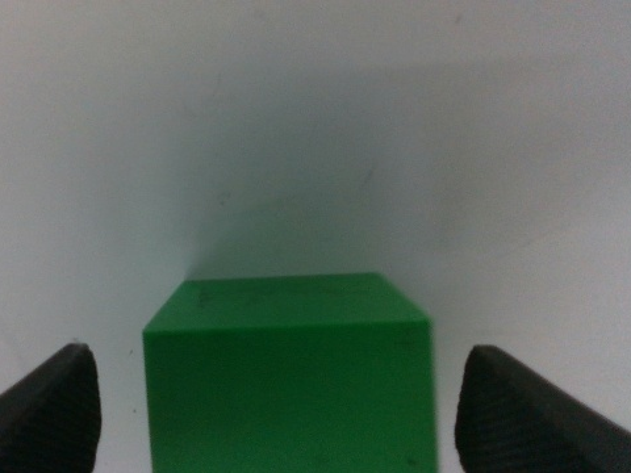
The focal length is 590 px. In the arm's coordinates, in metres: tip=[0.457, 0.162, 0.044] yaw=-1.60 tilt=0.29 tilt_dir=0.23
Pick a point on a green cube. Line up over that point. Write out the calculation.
Green cube: pixel (289, 385)
Going straight down, the gripper lands at: (278, 393)
Gap right in the picture ~ 0.002 m
Gap up in the picture ~ 0.006 m
Picture right, in the arm's axes = (cos(yaw), sin(yaw)) = (cos(-1.60), sin(-1.60)) = (-0.029, -1.000)
Picture up, in the arm's axes = (-sin(yaw), cos(yaw)) = (1.000, -0.029)
Move = gap right * picture right + gap up * picture up = 0.002 * (-0.029, -1.000) + 0.006 * (1.000, -0.029) = (0.006, -0.002) m
New position = tip + move = (0.457, 0.162) + (0.006, -0.002) = (0.463, 0.160) m
Length of the move = sqrt(0.006**2 + (-0.002)**2) = 0.006 m
Lined up before the move (within 0.02 m)? 0.006 < 0.02, so yes
